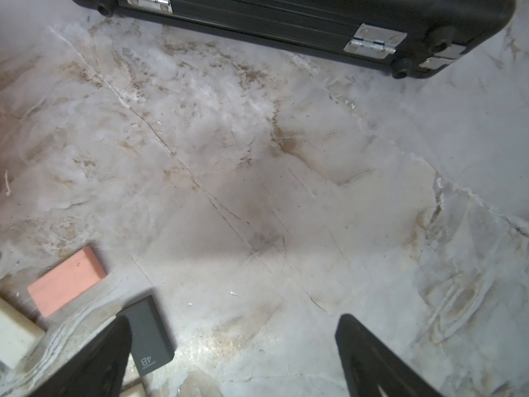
- If the camera image is displayed rotated a half-turn, which side, left or right, would the white eraser at pixel (3, 331) be on relative to the dark eraser at pixel (152, 348)? Return JSON.
- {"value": "right"}
- If the arms must not cross, with one working from the image's left and the other from its right, which object goes to the left arm, the white eraser at pixel (3, 331) or the dark eraser at pixel (152, 348)? Return JSON.
- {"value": "the white eraser"}
- If this picture were projected onto a screen, which side would the pink eraser at pixel (78, 273) be on for the audience in front: left or right? Return JSON.
- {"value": "left"}
